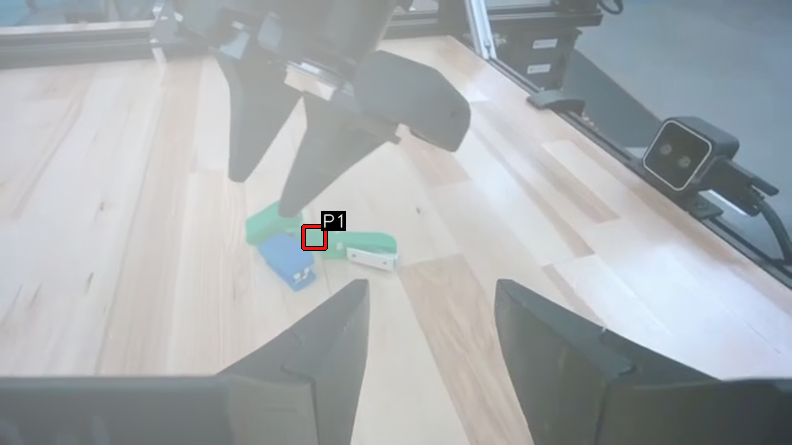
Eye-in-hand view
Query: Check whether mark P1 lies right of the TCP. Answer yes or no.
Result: No.
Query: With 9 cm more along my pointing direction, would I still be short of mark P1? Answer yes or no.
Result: Yes.
